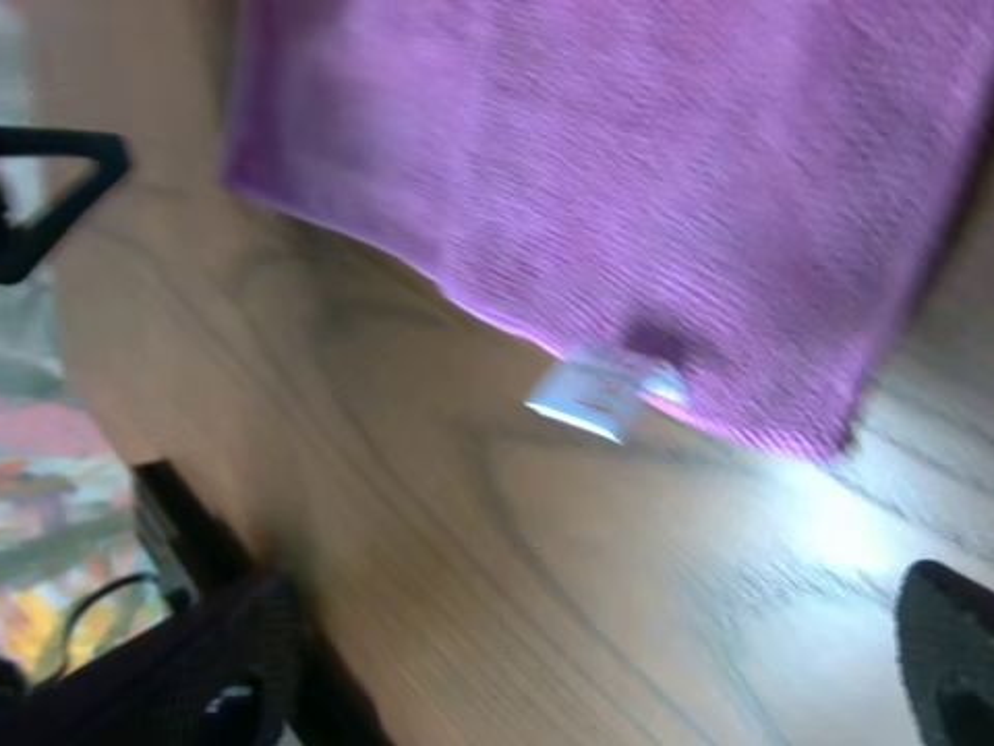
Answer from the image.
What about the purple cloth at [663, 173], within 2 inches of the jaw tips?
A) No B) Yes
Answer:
A
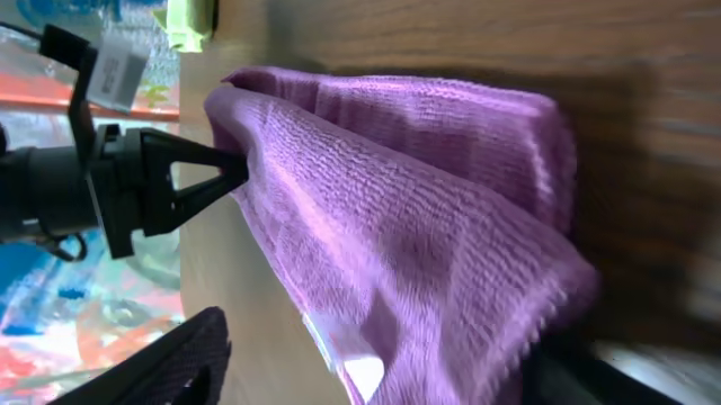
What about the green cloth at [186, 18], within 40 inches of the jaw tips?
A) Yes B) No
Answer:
A
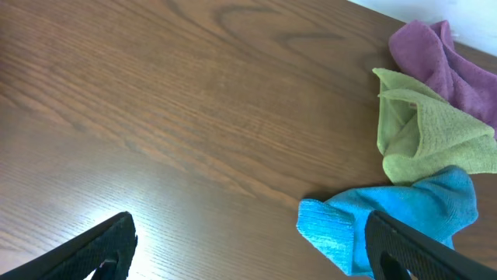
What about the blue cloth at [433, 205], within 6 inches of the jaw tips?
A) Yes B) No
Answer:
B
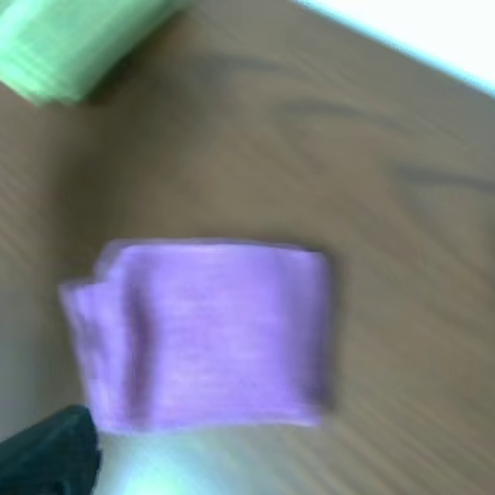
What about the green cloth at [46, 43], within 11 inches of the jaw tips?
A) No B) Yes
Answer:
A
